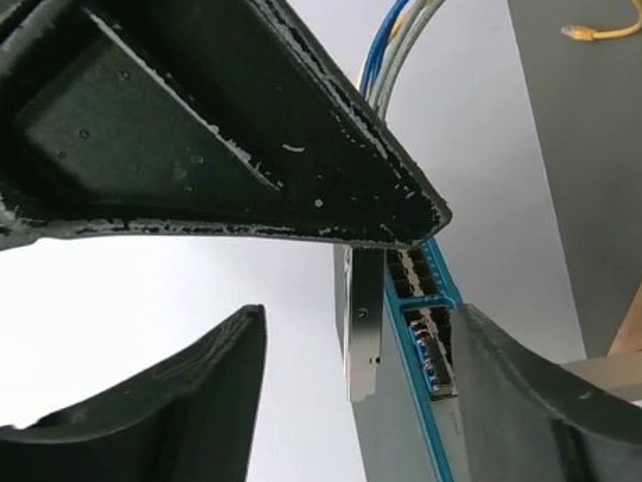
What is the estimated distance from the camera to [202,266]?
0.683 meters

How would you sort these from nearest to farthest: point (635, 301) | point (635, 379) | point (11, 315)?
point (635, 379)
point (635, 301)
point (11, 315)

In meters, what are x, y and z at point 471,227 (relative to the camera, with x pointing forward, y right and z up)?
(0.700, 0.197, 0.017)

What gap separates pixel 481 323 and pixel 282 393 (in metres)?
0.581

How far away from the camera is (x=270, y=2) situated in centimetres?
9.5

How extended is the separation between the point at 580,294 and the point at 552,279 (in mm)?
41

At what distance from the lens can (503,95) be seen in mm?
720

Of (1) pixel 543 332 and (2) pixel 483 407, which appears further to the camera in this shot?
(1) pixel 543 332

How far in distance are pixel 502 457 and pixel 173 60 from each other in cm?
9.3

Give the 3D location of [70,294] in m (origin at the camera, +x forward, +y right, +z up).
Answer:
(0.674, -0.303, -0.065)

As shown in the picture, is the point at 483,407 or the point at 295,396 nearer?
the point at 483,407

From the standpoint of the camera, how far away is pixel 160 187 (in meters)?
0.113

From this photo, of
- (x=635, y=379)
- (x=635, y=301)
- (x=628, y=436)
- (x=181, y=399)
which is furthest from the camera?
(x=635, y=301)

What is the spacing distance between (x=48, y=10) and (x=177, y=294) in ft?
2.024

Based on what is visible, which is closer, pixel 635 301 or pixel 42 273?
pixel 635 301

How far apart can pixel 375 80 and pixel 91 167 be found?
1.035ft

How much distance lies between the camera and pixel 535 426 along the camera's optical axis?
3.01 inches

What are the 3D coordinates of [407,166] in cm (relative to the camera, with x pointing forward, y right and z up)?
(11.6, 1.9, 1.6)

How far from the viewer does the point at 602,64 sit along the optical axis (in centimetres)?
53.8

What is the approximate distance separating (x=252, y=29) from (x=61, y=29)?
0.031 m

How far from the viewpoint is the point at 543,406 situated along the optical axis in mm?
78

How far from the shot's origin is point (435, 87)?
717 mm

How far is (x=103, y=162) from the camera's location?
0.109 meters
